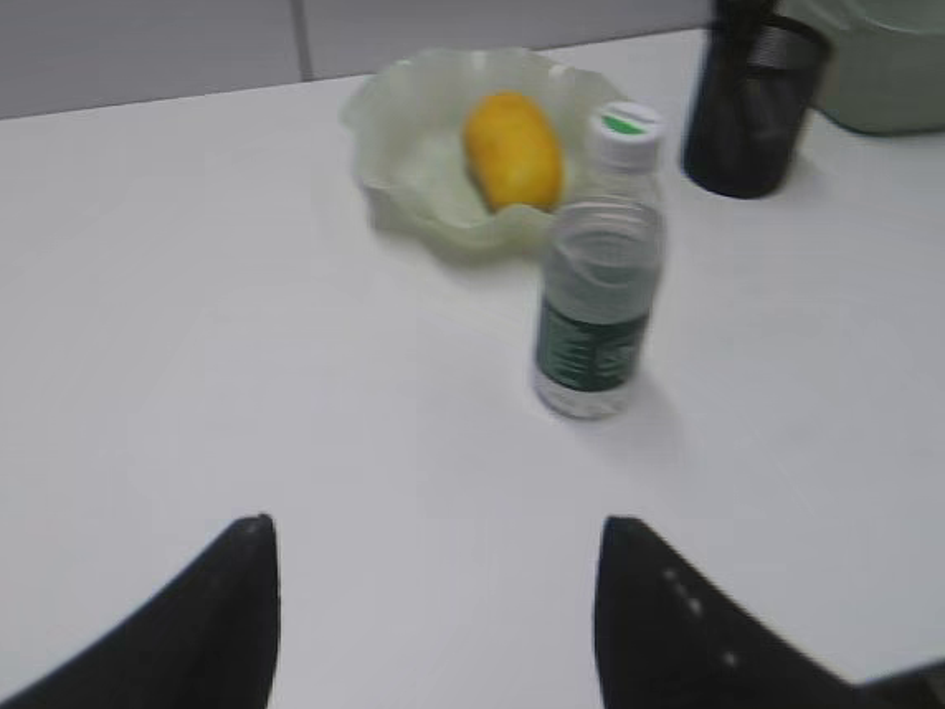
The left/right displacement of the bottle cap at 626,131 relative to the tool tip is 8.2 cm to the right.
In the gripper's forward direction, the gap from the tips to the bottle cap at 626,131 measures 24.8 cm.
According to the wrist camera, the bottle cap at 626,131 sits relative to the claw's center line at 4.2 cm up.
